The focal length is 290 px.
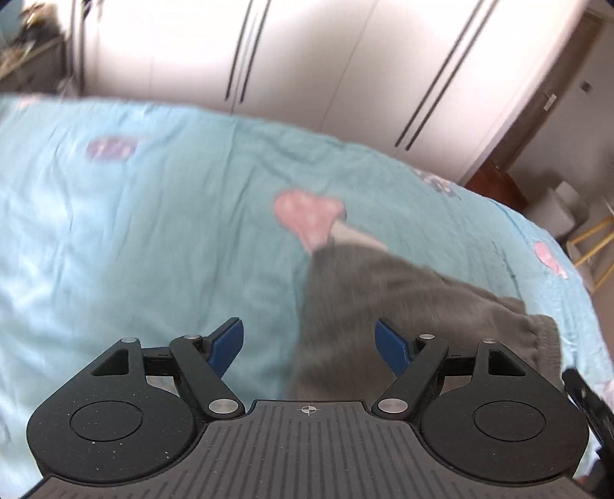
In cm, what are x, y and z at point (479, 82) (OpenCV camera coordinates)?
(77.3, -78.5, 94.8)

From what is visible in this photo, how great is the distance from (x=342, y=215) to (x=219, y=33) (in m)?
1.006

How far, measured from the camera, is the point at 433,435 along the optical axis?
1.93 inches

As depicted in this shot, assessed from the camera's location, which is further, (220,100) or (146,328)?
(220,100)

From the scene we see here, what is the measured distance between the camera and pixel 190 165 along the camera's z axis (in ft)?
1.117

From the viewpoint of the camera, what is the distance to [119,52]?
0.791 meters

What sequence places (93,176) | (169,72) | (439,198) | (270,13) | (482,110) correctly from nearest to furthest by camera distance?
(93,176), (439,198), (270,13), (169,72), (482,110)

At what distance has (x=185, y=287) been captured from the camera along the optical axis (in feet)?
0.799

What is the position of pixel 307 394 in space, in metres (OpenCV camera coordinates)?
(0.000, 0.107, 0.207)

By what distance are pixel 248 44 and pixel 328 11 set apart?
0.333 meters

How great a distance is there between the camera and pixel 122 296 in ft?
0.720

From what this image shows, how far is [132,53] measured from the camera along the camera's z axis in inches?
32.04

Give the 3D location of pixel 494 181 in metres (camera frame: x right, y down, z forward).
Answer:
(1.675, -0.677, 2.131)

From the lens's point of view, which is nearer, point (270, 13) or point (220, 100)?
point (270, 13)

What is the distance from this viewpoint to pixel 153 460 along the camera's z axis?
40 mm

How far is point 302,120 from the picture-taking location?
45.17 inches

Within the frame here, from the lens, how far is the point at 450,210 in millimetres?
478

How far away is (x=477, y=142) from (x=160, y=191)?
1.473 m

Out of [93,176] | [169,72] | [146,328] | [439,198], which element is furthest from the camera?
[169,72]

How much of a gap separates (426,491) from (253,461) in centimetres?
3.3

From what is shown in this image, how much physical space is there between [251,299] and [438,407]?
214mm

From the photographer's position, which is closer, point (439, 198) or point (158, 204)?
point (158, 204)

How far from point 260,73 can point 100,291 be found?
1.083 m
